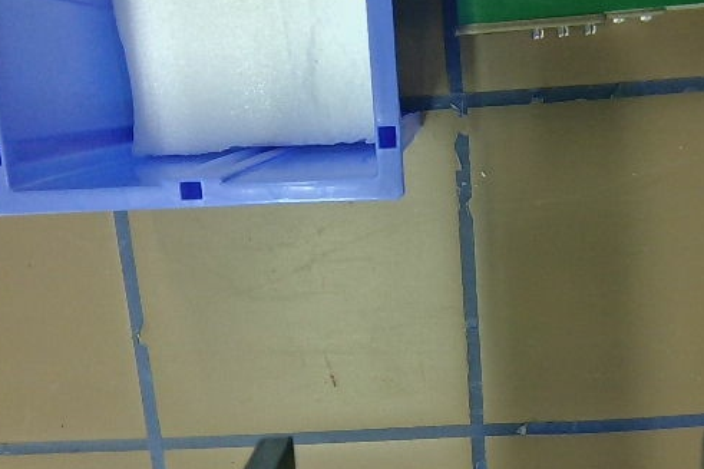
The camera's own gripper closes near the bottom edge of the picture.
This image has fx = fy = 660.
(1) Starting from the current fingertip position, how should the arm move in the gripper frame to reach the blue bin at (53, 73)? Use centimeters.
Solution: Left by 22.0 cm, then up by 10.8 cm, then forward by 20.5 cm
